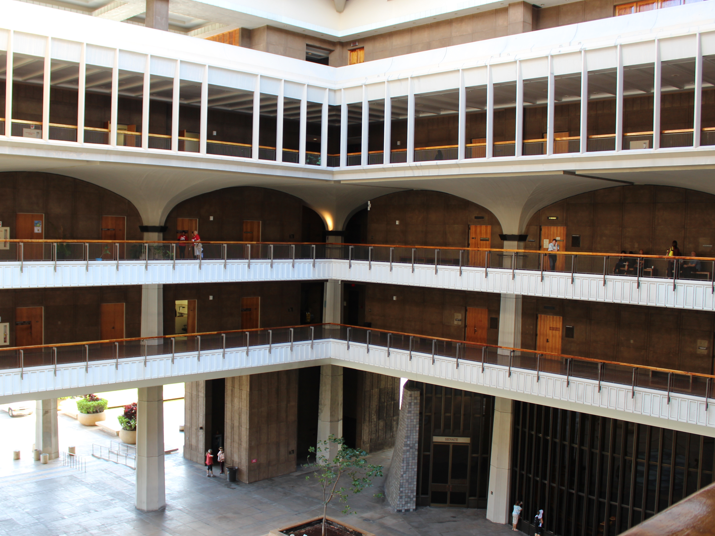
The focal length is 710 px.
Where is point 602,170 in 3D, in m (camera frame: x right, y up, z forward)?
(9.00, 3.57, 26.70)

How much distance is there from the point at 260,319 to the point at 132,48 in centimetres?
1666

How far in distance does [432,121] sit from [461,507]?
754 inches

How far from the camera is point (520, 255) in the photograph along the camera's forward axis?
1119 inches

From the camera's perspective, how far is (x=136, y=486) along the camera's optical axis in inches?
1294

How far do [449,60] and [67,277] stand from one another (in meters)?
17.9

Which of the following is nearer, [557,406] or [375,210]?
[557,406]

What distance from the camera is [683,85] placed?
27519mm

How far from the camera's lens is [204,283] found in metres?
35.5

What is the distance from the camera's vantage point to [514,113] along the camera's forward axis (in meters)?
33.4

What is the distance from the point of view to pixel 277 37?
122ft

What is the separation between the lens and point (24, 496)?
33578 mm

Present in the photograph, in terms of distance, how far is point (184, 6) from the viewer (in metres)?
34.3

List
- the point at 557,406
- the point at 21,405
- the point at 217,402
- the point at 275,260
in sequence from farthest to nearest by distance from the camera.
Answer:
the point at 21,405
the point at 217,402
the point at 275,260
the point at 557,406

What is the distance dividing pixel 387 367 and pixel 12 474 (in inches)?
830

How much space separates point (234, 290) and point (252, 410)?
6.36m

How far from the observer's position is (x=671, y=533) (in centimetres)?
154

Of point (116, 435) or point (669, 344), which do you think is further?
point (116, 435)

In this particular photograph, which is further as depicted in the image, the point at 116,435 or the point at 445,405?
the point at 116,435

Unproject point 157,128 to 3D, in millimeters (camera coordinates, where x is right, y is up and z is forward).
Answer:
(-9500, 6643, 33537)

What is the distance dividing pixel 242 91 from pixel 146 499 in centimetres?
1906

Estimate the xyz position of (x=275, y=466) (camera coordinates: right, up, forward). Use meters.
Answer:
(-4.45, -10.77, 38.54)

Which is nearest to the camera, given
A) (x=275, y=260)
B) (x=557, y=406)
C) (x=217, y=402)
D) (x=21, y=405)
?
(x=557, y=406)
